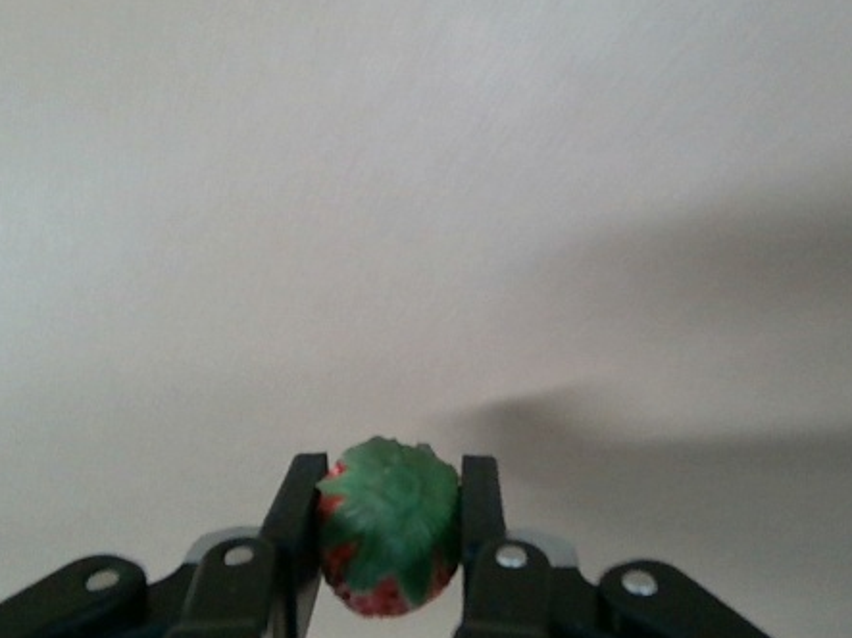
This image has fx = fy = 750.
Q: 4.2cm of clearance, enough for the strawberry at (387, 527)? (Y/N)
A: Y
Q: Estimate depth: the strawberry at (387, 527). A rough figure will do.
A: approximately 5in
